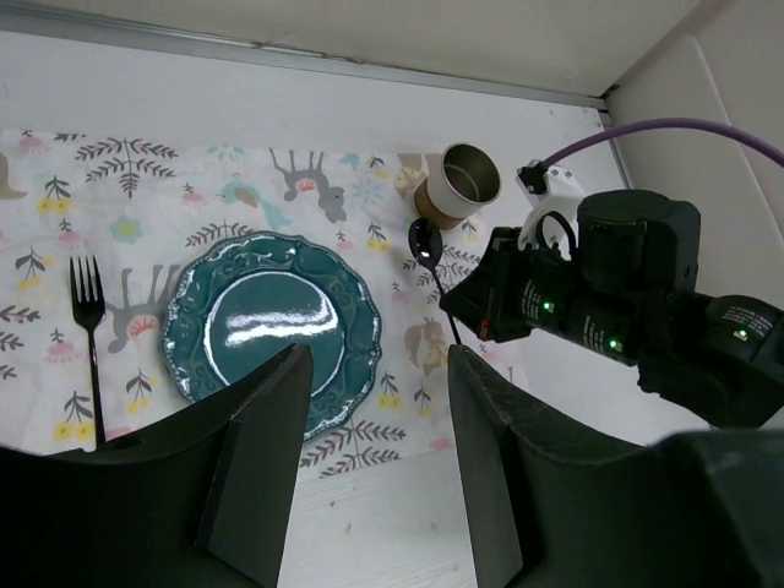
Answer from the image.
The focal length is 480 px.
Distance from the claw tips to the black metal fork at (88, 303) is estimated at 36.2 centimeters.
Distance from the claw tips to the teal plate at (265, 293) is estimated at 34.2 centimeters.
